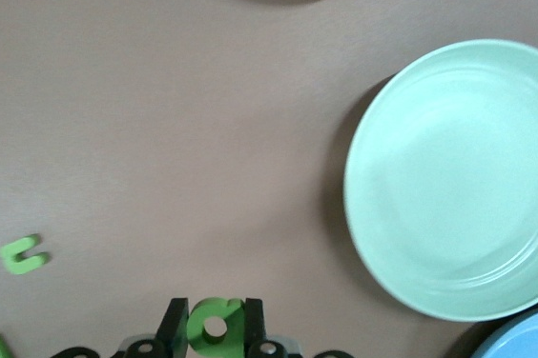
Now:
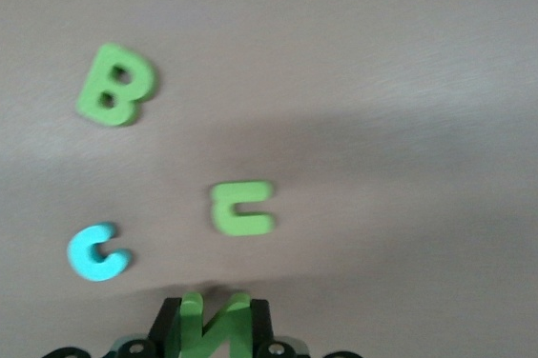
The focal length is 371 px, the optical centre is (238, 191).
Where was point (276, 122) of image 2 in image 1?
[24, 199]
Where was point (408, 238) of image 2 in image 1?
[133, 237]
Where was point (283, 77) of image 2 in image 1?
[18, 172]
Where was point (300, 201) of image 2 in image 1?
[59, 238]
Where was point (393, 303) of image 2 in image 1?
[142, 278]
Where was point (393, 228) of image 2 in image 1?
[121, 234]
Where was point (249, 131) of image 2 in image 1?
[11, 210]
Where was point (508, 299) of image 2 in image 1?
[211, 250]
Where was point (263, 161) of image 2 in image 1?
[27, 224]
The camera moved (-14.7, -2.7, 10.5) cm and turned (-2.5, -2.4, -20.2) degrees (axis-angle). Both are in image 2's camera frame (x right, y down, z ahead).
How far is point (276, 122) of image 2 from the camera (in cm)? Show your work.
In image 1: (24, 199)
Lens distortion: small
Corrected for the turn = (24, 199) rotated by (2.5, 2.4, 20.2) degrees = (56, 113)
Parallax in x = 56 - 276 = -220 px
Pixels from centre = 56 - 238 = -182 px
Depth = (focal length * move right - pixels from centre * move ahead) / parallax = (371 * (-14.7) - (-182) * 10.5) / (-220) = (-5453.7 - (-1911)) / (-220) = -3542.7 / (-220) = 16.1 cm
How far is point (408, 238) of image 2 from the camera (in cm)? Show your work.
In image 1: (133, 237)
Lens distortion: small
Corrected for the turn = (133, 237) rotated by (2.5, 2.4, 20.2) degrees = (143, 185)
Parallax in x = 143 - 408 = -265 px
Pixels from centre = 143 - 238 = -95 px
Depth = (focal length * move right - pixels from centre * move ahead) / parallax = (371 * (-14.7) - (-95) * 10.5) / (-265) = (-5453.7 - (-997.5)) / (-265) = -4456.2 / (-265) = 16.8 cm
